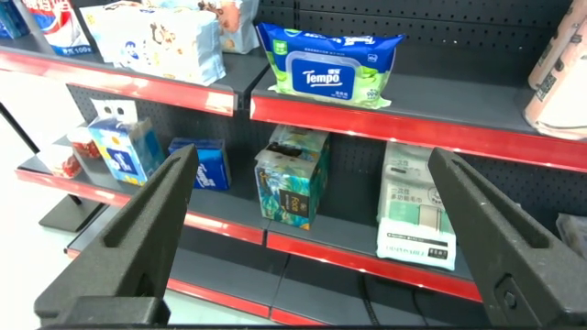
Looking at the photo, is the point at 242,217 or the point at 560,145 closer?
the point at 560,145

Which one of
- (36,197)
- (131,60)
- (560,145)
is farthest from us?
(36,197)

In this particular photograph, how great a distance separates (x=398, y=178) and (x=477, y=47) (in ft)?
1.083

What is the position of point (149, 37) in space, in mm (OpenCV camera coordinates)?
(-238, -217, 488)

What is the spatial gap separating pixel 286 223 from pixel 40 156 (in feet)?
2.412

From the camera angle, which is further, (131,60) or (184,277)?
(184,277)

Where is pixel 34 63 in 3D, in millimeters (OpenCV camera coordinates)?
(-529, -216, 605)

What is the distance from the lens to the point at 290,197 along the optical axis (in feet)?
2.312

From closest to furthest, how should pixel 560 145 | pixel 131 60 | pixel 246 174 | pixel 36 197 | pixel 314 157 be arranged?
pixel 560 145, pixel 131 60, pixel 314 157, pixel 246 174, pixel 36 197

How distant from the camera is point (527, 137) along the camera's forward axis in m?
0.430

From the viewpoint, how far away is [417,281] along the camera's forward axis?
705 mm

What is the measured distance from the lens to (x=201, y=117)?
94.8cm

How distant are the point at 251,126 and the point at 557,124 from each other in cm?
70.7

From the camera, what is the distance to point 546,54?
1.612 feet

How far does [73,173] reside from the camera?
88.1cm

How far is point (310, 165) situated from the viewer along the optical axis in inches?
26.34

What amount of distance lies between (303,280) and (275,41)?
822 mm

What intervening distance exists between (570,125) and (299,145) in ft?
1.561

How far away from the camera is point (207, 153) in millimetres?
773

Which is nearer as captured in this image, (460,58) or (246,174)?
(460,58)

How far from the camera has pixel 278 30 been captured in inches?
17.08

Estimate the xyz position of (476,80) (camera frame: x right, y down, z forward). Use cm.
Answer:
(32.5, -16.3, 54.5)

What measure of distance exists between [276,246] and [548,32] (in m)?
0.723
